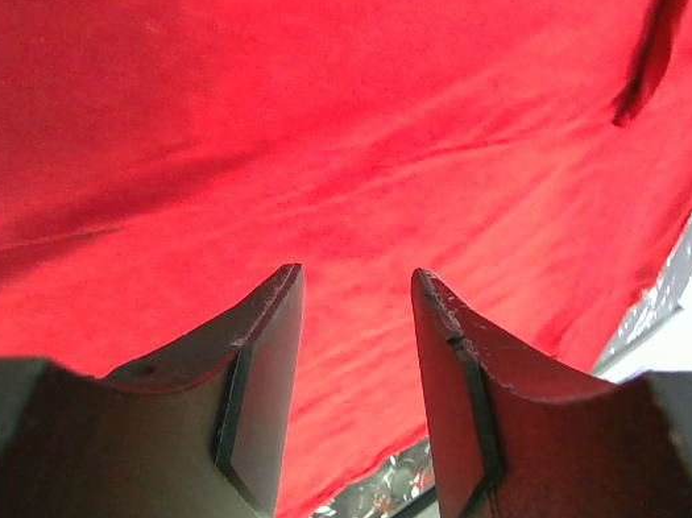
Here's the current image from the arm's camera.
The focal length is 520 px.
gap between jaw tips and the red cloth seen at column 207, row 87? approx. 7.7 centimeters
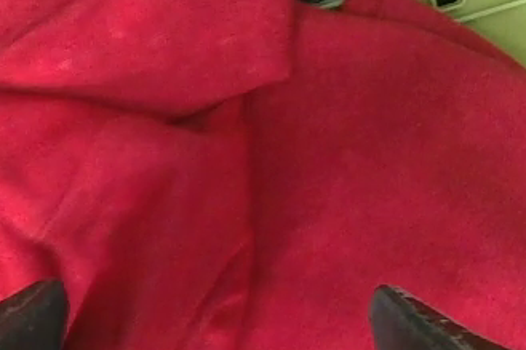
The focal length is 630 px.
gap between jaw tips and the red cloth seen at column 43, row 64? approx. 7.3 centimeters
